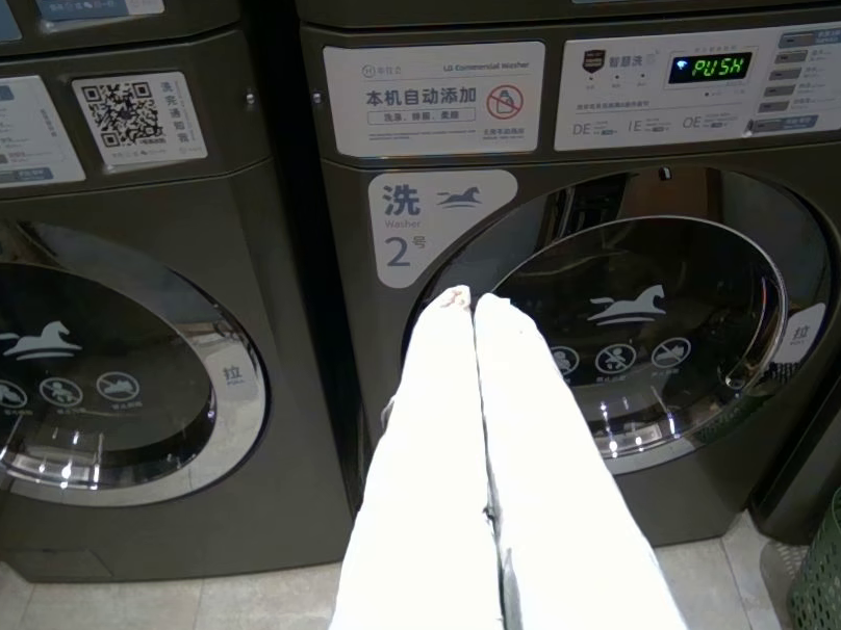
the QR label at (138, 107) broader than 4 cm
yes
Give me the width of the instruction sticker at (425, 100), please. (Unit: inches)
4.0 in
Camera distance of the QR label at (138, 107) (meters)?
0.629 m
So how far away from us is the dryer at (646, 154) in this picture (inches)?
26.6 in
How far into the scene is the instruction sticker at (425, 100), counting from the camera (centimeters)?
63.1 cm
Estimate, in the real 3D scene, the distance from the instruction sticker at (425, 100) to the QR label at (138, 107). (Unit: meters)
0.264 m
